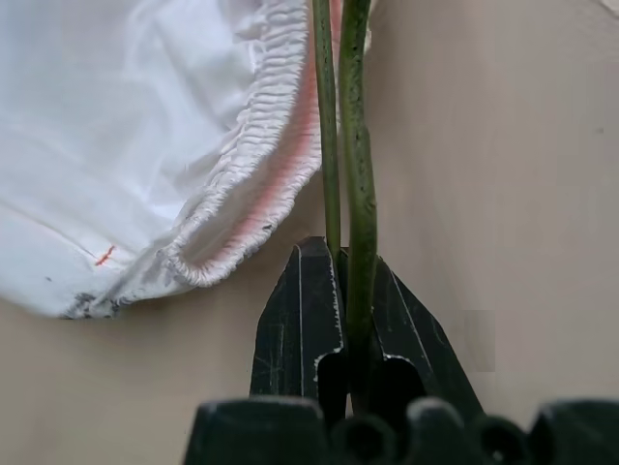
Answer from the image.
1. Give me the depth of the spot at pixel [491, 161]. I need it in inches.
Around 6.3 in.
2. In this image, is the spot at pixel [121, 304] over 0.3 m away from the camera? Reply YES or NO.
NO.
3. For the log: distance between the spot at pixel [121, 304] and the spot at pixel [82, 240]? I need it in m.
Around 0.028 m.
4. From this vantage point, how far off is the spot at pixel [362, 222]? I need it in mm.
Around 60 mm.
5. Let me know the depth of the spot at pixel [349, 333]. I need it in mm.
Around 64 mm.
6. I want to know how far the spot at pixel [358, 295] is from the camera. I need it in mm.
Around 64 mm.
